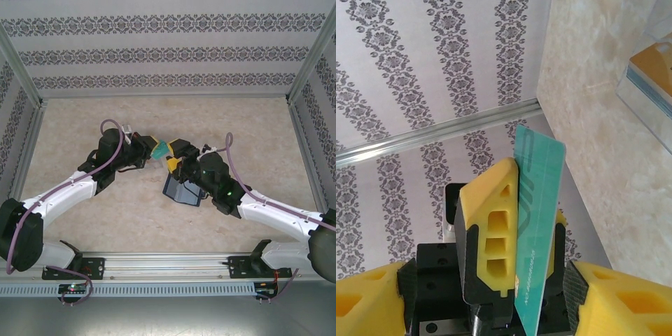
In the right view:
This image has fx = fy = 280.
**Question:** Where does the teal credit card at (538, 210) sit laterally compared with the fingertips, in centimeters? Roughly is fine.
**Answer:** right 2

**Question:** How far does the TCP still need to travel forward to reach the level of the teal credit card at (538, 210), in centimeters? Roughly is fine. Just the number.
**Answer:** 2

